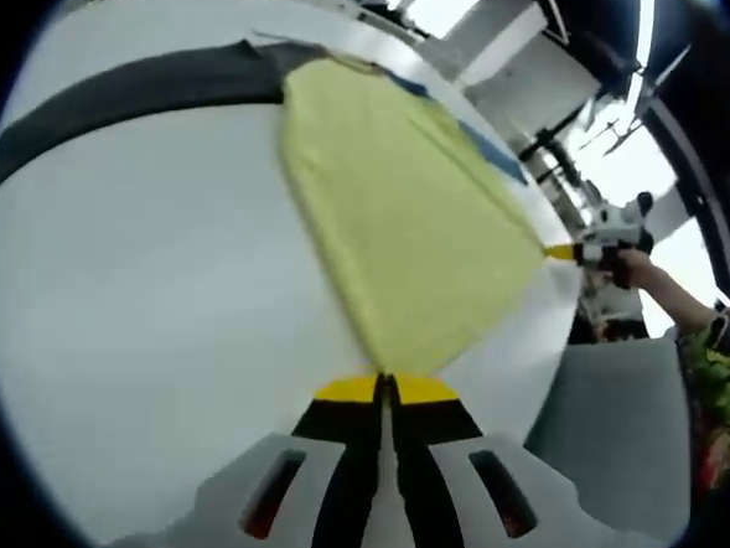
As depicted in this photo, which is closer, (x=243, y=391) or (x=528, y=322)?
(x=243, y=391)

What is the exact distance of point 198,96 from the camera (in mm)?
142

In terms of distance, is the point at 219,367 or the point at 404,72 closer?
the point at 219,367

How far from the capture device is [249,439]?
8.6 centimetres

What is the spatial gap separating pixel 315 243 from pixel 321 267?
0.015 metres

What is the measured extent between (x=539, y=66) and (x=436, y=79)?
455.6 centimetres

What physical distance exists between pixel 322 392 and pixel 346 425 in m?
0.027

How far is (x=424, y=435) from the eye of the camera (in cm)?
6.9

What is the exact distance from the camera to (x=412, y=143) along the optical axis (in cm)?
26.3

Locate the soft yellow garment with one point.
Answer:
(404, 213)

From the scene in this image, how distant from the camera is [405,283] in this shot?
0.532ft

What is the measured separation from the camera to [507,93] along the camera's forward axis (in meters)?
3.318

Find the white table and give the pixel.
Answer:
(138, 344)

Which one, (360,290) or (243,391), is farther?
(360,290)

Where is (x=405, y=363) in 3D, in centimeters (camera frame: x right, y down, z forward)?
(2.1, 4.9, 13.5)

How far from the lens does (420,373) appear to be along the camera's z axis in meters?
0.137

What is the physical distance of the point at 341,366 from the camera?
0.123 m

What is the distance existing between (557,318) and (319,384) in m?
0.328

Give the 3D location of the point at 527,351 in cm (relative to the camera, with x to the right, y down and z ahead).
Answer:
(15.4, 7.7, 21.0)
